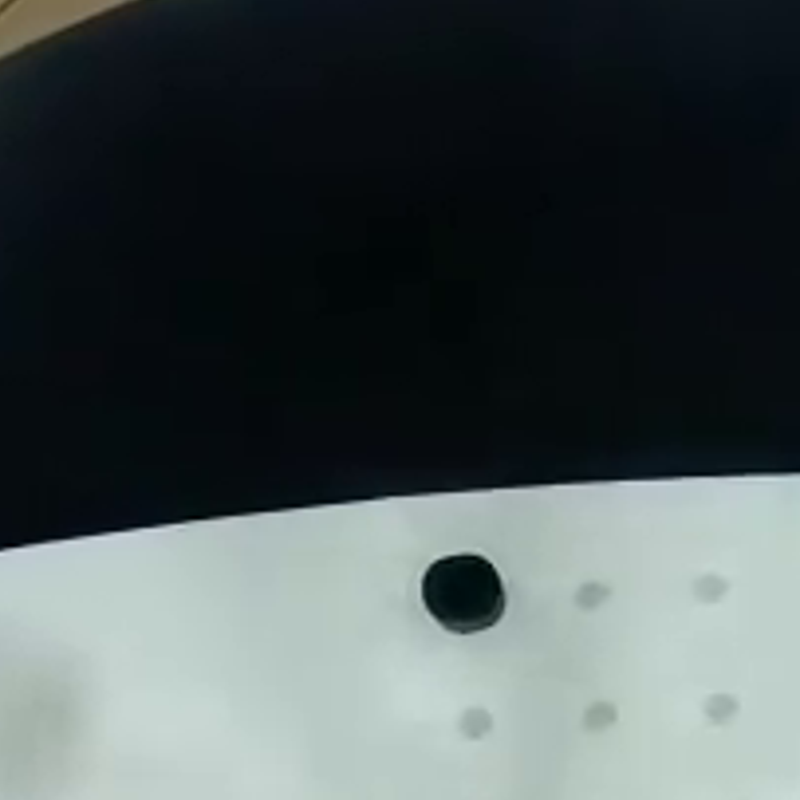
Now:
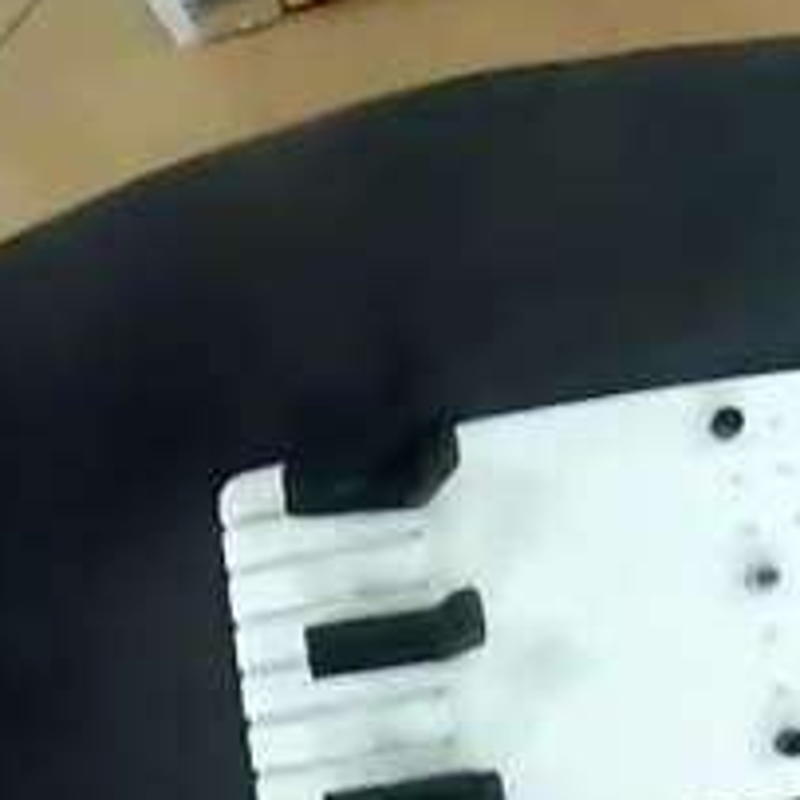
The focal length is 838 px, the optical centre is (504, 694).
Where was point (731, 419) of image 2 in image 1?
[473, 583]
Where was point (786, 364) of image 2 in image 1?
[646, 471]
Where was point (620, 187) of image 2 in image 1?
[390, 104]
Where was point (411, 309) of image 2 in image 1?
out of view
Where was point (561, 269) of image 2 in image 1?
[235, 249]
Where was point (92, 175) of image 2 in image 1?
hidden
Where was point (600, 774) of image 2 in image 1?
out of view
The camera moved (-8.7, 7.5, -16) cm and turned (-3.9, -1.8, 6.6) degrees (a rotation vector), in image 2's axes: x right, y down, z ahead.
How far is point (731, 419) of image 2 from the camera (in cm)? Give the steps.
Match in image 1: (473, 583)
Lens distortion: too large to triangulate
Depth ≈ 28.2 cm
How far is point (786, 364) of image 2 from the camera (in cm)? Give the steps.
Match in image 1: (646, 471)
Lens distortion: too large to triangulate
Depth ≈ 29.7 cm
